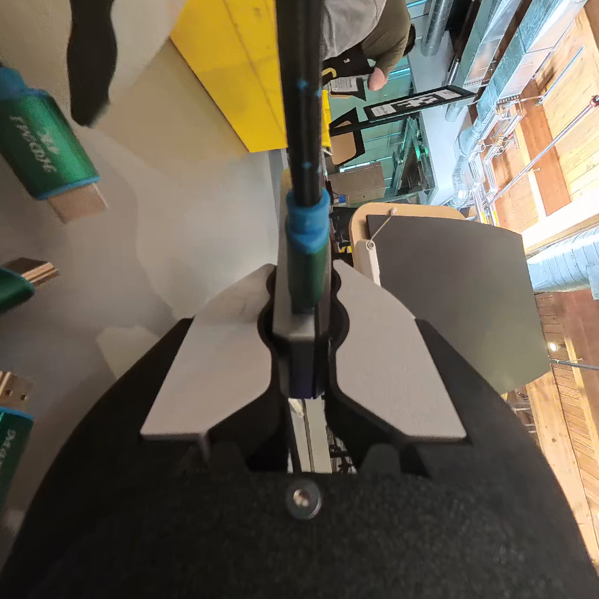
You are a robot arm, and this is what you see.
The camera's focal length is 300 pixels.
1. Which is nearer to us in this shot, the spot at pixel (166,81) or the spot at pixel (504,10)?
the spot at pixel (166,81)
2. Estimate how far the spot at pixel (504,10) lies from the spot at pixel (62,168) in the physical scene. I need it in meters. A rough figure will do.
about 4.93 m
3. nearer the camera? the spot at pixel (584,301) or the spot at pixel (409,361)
the spot at pixel (409,361)
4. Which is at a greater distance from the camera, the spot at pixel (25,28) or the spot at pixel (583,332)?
the spot at pixel (583,332)
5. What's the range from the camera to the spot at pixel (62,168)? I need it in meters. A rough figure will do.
about 0.09 m
